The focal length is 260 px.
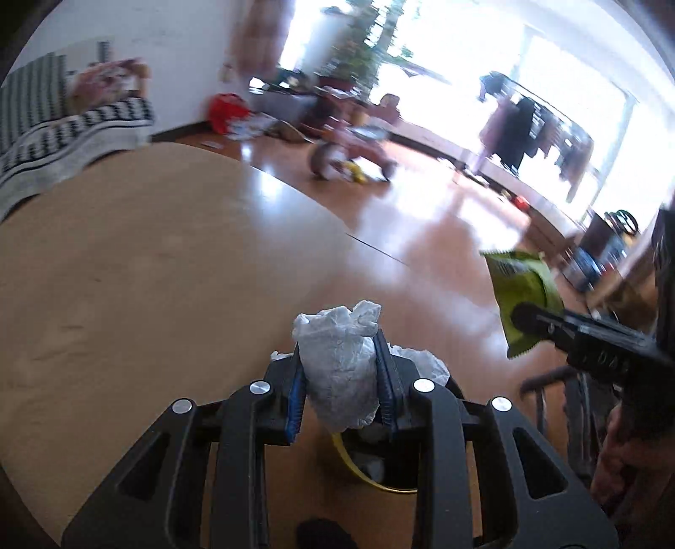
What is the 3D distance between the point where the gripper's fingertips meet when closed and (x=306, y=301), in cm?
9.1

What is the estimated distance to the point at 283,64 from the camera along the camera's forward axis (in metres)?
1.91

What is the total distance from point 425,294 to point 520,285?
2.662 feet

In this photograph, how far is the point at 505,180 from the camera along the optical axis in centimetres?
245.4

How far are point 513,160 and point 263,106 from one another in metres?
2.43

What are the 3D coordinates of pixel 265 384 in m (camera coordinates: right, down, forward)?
(-0.024, 0.036, 0.076)

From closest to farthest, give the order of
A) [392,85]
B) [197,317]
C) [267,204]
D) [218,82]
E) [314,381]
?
[314,381], [197,317], [267,204], [218,82], [392,85]

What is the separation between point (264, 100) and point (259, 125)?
1.356 ft

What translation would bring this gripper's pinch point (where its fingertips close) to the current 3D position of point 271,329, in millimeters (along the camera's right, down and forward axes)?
(-51, 7, 58)

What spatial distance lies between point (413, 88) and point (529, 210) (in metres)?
1.97

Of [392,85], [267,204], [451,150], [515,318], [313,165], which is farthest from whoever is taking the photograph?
[451,150]

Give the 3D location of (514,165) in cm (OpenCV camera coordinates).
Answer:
(159.5, -97.4, 179.1)

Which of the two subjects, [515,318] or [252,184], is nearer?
[515,318]

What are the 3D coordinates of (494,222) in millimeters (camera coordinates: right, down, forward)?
(1238, -404, 1763)

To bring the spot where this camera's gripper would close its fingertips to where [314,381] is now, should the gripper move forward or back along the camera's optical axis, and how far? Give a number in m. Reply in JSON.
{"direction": "back", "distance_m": 0.039}

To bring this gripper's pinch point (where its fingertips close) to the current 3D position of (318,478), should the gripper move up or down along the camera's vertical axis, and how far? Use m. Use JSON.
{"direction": "down", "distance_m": 0.408}

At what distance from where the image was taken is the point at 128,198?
0.837 feet

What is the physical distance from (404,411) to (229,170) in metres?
0.40

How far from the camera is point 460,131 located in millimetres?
2391

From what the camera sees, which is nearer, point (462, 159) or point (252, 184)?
point (252, 184)

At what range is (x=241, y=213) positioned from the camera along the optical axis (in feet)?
0.93

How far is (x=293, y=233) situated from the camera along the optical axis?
0.912 ft

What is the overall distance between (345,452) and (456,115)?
311.3cm

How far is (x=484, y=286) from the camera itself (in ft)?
3.58

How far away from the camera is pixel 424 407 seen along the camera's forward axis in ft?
0.22

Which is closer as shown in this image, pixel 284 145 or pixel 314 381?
pixel 314 381

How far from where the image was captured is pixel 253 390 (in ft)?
0.24
